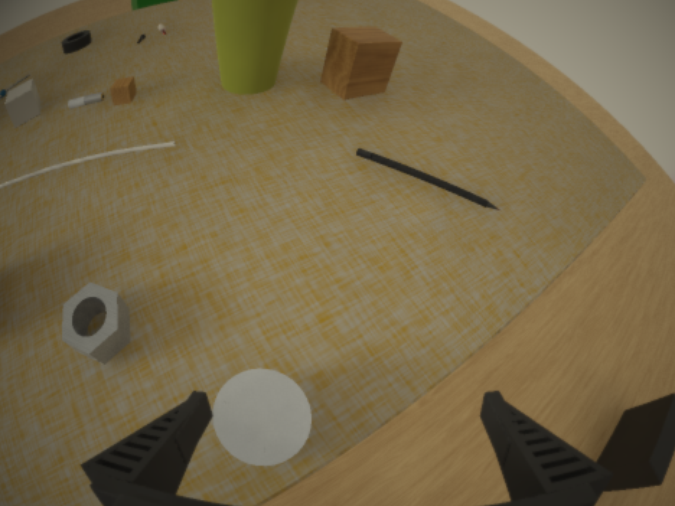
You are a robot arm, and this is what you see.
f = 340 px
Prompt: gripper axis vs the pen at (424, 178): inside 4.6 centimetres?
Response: nope

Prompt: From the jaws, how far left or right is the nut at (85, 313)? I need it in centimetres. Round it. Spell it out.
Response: left: sixteen centimetres

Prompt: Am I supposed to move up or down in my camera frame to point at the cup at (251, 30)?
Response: up

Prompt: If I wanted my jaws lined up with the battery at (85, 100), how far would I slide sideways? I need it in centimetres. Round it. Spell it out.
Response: left: twenty-nine centimetres

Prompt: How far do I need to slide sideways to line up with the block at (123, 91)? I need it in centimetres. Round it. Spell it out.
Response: left: twenty-four centimetres

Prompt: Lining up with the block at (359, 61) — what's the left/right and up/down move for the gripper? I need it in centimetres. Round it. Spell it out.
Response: right: zero centimetres, then up: twenty centimetres

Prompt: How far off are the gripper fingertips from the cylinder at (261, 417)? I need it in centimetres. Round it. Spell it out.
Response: five centimetres

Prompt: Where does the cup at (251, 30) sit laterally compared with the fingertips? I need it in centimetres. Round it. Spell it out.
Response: left: nine centimetres

